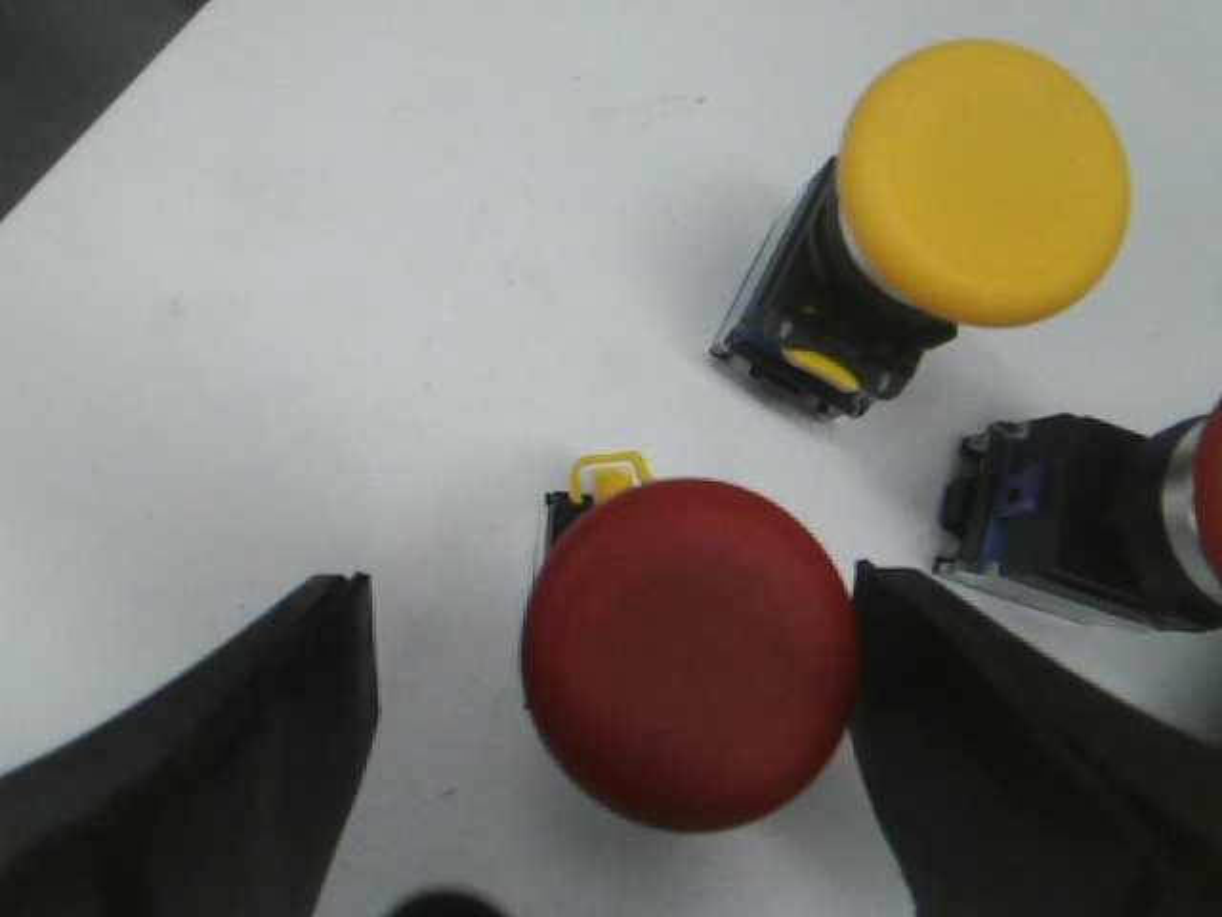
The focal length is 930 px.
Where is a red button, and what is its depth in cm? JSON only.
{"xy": [690, 640], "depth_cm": 10.2}
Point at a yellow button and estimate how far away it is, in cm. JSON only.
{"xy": [982, 170], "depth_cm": 11.9}
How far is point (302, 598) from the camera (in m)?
0.106
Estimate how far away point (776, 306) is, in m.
0.152
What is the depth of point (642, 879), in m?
0.169
